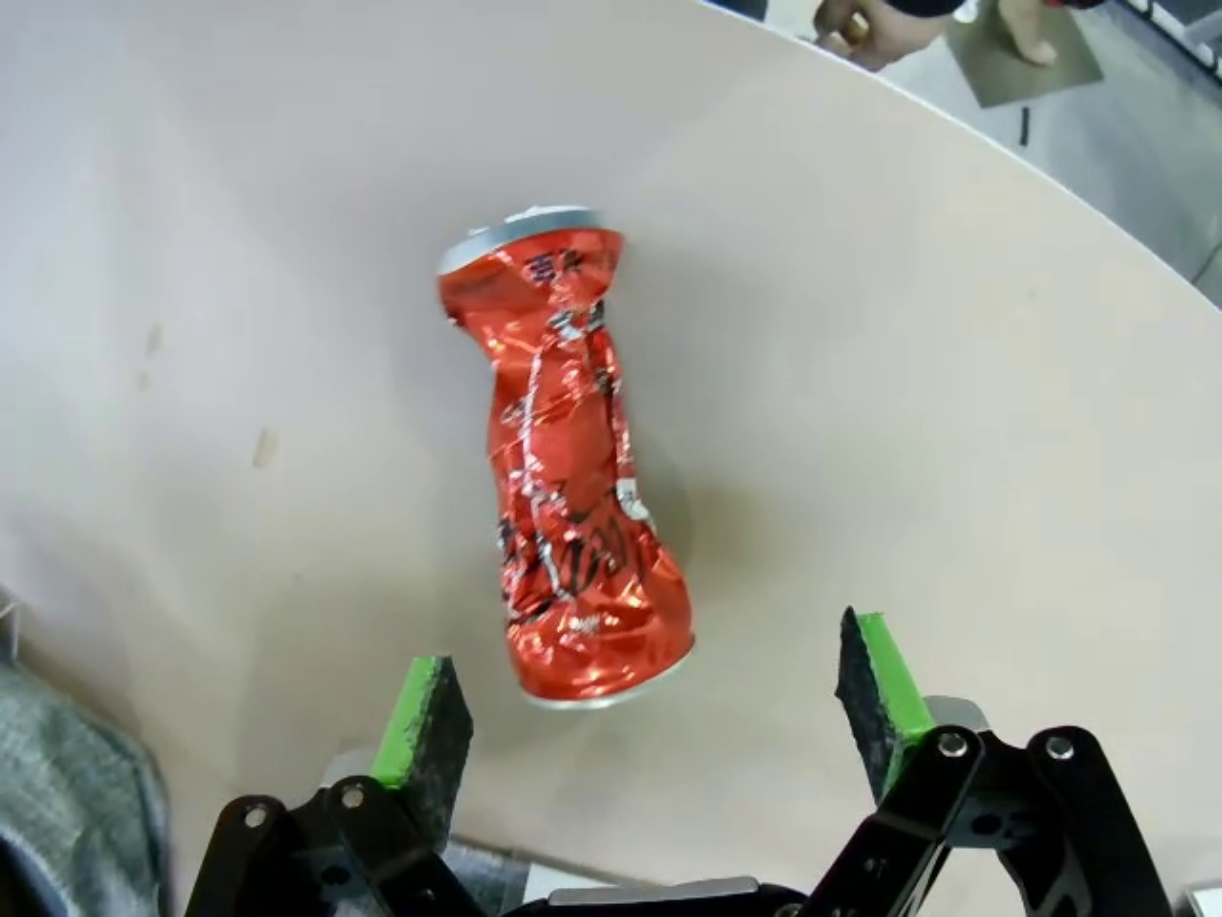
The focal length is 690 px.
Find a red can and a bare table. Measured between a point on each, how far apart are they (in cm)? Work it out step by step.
Red can: at (564, 459), depth ≈ 16.9 cm
Bare table: at (228, 228), depth ≈ 19.8 cm
Gap across the image ≈ 14.0 cm
Depth gap = 19.8 − 16.9 = 2.9 cm
Straight-line distance = √(gap across the image² + depth gap²) = √(14.0² + 2.9²) = 14.3 cm
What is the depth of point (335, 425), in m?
0.206
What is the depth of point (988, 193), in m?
0.204
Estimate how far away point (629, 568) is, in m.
0.175
